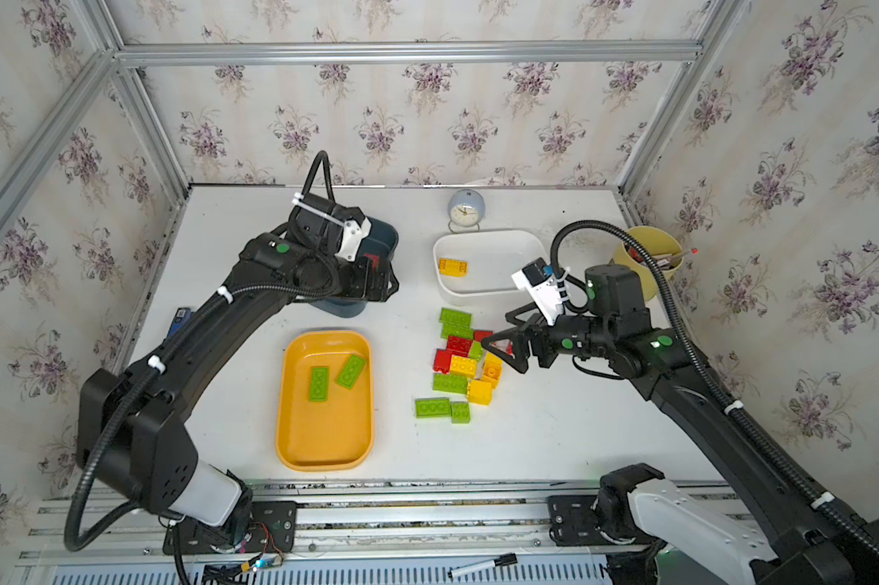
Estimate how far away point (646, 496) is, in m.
0.62
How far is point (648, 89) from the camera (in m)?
1.08
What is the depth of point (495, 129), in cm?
118.4
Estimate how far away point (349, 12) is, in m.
0.97
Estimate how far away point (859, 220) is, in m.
0.70
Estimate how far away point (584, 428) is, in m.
0.85
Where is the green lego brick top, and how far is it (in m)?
(452, 323), 0.980 m
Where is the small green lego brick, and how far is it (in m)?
(462, 411), 0.852 m
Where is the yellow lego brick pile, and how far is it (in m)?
(479, 392), 0.865 m
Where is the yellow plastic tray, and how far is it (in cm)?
(326, 382), 90.8 cm
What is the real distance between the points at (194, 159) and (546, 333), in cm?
97.4
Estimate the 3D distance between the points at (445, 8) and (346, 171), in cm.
47.0
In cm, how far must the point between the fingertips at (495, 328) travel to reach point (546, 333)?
10.4
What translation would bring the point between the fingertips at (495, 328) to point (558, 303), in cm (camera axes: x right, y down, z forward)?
7.6, -5.2, -7.6
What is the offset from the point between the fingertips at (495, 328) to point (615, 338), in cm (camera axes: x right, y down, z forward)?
12.0, -1.8, -15.9
